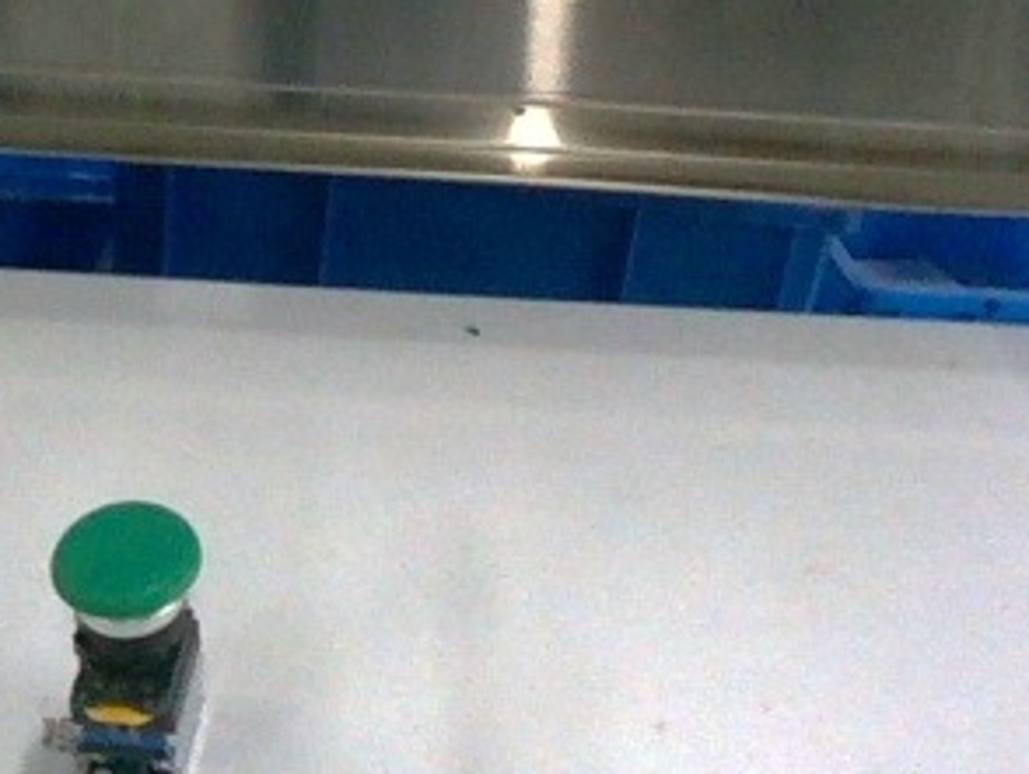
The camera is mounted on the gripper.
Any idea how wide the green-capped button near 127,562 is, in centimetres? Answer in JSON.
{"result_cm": 3.7}
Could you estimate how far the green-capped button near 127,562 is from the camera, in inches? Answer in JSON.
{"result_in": 14.0}
